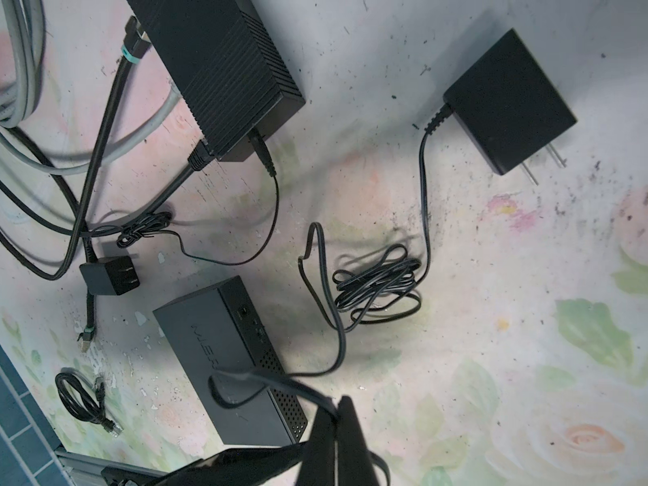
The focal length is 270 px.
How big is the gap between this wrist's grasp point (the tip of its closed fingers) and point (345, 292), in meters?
0.116

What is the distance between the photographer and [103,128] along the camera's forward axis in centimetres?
24.3

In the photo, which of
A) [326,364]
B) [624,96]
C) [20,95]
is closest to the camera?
[624,96]

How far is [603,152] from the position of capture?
0.436ft

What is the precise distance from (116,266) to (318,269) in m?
0.229

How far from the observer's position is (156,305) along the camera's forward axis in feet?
1.035

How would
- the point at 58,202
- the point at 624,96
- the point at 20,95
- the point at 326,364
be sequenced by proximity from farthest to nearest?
the point at 58,202, the point at 20,95, the point at 326,364, the point at 624,96

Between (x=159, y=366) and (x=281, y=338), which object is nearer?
(x=281, y=338)

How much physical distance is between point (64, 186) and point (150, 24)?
0.227m

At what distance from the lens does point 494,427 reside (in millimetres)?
196

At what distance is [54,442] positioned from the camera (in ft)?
2.009

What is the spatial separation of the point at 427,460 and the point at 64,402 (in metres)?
0.604

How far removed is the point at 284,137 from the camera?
198mm

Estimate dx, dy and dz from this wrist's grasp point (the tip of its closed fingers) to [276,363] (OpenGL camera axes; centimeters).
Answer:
(-4.7, -5.4, -16.7)

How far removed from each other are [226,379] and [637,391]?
0.993 feet

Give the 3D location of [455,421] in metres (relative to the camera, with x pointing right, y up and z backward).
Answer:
(0.103, -0.132, -0.207)

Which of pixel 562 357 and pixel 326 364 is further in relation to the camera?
pixel 326 364

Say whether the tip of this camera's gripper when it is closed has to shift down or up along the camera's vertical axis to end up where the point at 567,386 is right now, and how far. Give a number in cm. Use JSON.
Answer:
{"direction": "down", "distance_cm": 3.3}

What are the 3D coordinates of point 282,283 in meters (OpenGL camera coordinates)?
(-0.035, -0.034, -0.236)

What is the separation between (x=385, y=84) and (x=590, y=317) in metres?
0.176

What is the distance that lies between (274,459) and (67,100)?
348 millimetres

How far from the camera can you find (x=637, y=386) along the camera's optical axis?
6.05 inches

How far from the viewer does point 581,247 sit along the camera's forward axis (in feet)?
0.482

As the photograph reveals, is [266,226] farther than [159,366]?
No

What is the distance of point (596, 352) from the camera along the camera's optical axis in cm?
15.8

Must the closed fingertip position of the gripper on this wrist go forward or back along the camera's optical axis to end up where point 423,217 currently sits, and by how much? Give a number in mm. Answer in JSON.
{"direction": "forward", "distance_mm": 82}

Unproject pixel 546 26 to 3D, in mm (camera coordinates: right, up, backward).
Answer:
(104, 95, -129)
